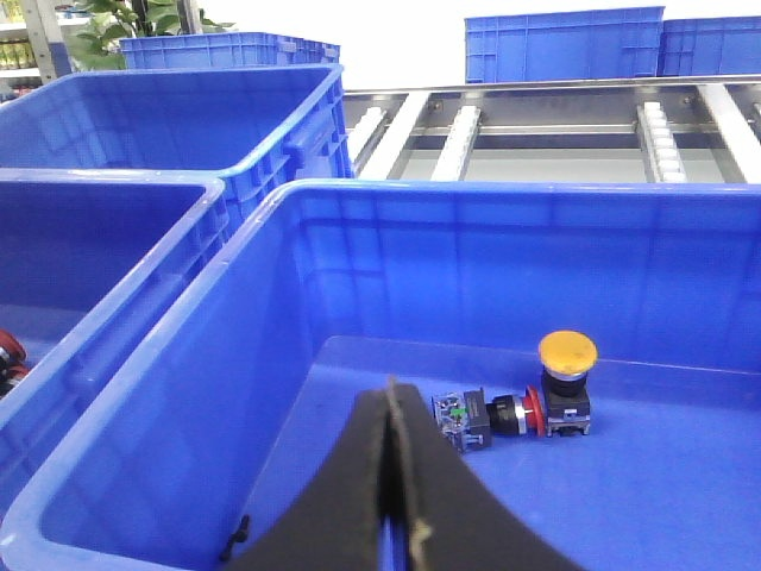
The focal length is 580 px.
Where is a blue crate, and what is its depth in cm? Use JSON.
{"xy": [596, 44], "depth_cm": 122.7}
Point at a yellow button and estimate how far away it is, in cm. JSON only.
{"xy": [566, 351], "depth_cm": 39.5}
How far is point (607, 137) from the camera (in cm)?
95.8
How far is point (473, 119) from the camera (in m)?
0.990
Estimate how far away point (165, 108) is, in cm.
82.8
